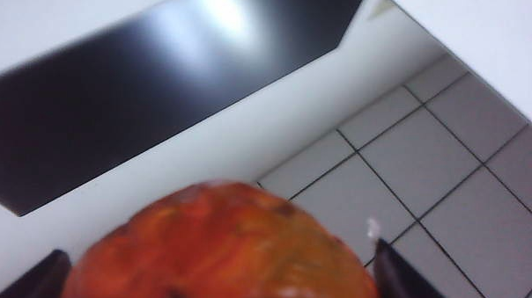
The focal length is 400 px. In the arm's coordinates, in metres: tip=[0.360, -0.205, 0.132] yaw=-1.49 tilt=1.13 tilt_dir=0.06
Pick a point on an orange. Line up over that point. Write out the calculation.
Orange: at (219, 250)
Where the gripper would land: (218, 258)
Error right in the picture ≈ 0.001 m
Error up in the picture ≈ -0.005 m (as if seen from straight overhead; perspective puts the point's pixel above the landing spot)
Picture right, in the arm's axes = (cos(yaw), sin(yaw)) = (cos(-1.49), sin(-1.49)) = (0.081, -0.997)
Picture up, in the arm's axes = (-sin(yaw), cos(yaw)) = (0.997, 0.081)
Move = error right × picture right + error up × picture up = 0.001 × (0.081, -0.997) + (-0.005) × (0.997, 0.081) = (-0.005, -0.001) m
New position = tip + move = (0.360, -0.205) + (-0.005, -0.001) = (0.355, -0.206) m
Length of the move = √((-0.005)² + (-0.001)²) = 0.005 m
Lined up already (within 0.02 m)? 0.005 < 0.02, so yes
